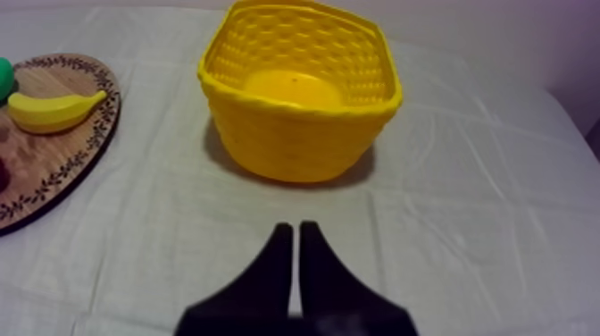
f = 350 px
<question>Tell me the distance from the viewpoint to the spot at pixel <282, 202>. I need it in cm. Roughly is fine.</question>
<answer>I'd estimate 32 cm.</answer>
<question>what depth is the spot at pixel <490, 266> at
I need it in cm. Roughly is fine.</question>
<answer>31 cm from the camera.</answer>
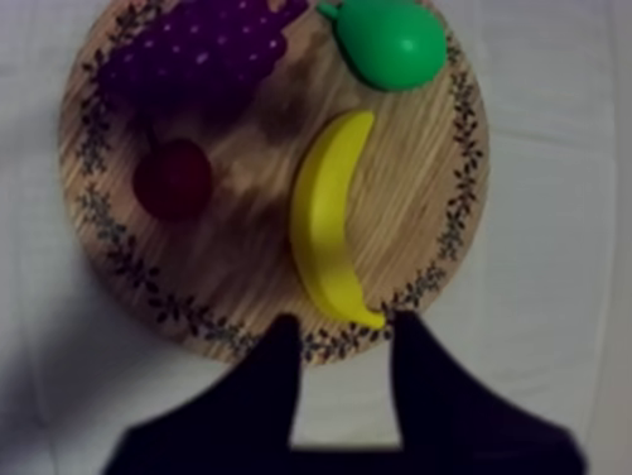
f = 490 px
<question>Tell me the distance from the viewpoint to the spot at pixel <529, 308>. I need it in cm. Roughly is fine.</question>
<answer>I'd estimate 40 cm.</answer>
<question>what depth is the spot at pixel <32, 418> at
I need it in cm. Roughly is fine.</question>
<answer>27 cm from the camera.</answer>
